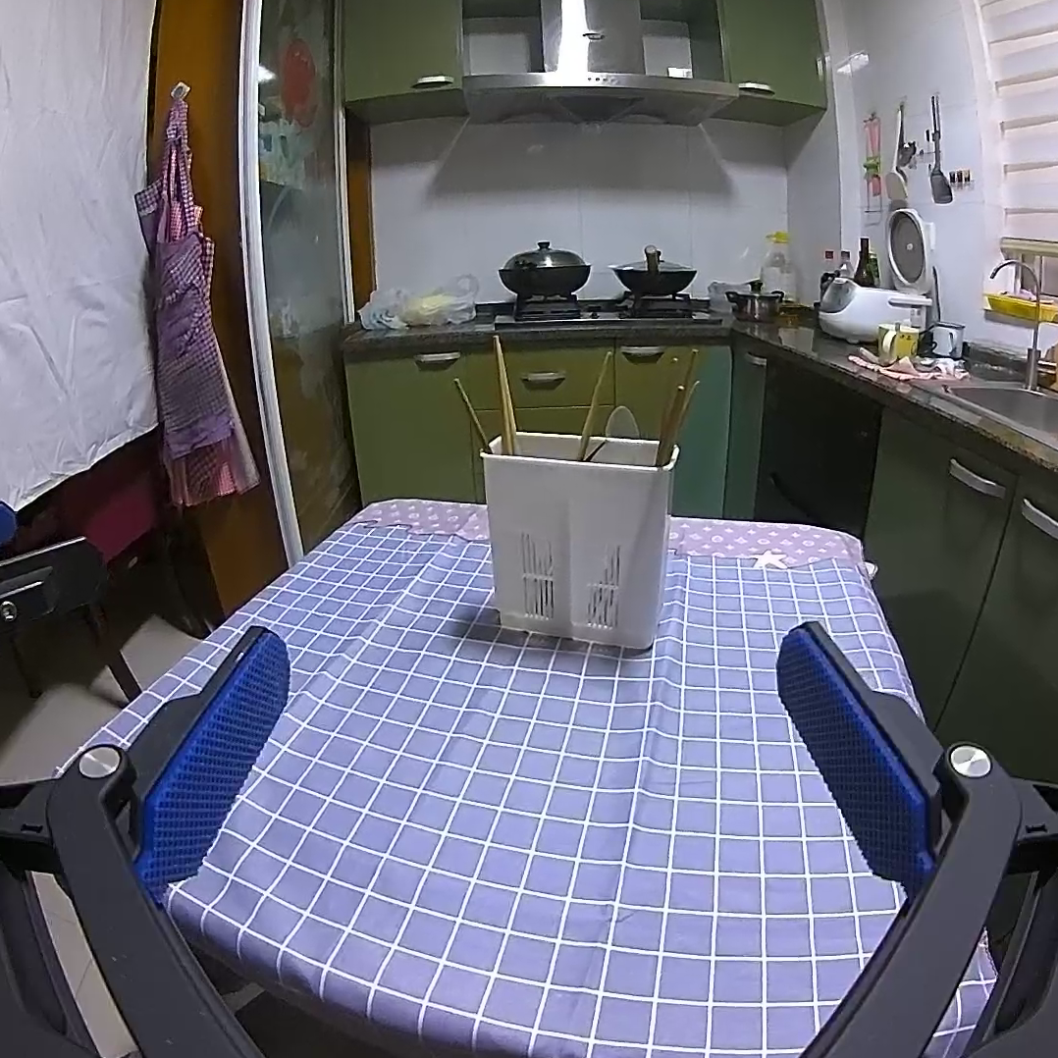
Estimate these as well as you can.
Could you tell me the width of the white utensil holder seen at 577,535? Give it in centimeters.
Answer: 13.9
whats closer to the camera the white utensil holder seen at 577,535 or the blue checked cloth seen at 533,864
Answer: blue checked cloth
